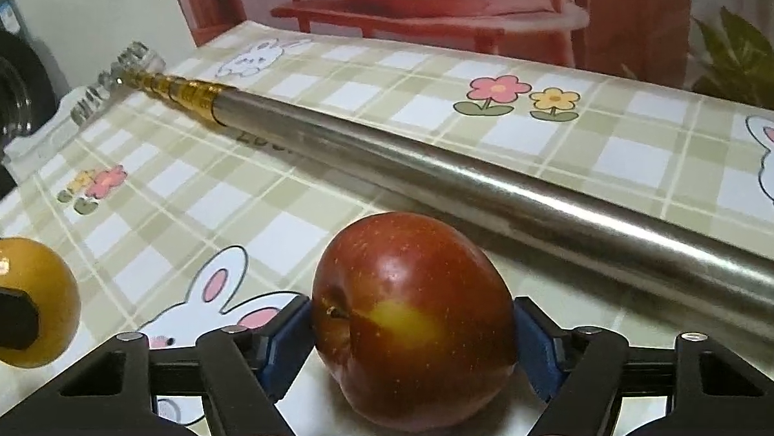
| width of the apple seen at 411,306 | 0.051 meters. |
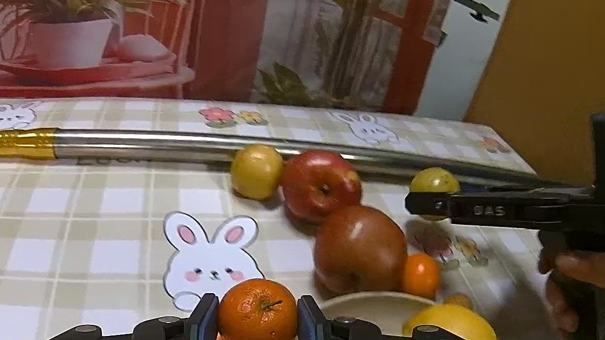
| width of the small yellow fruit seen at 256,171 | 0.041 meters. |
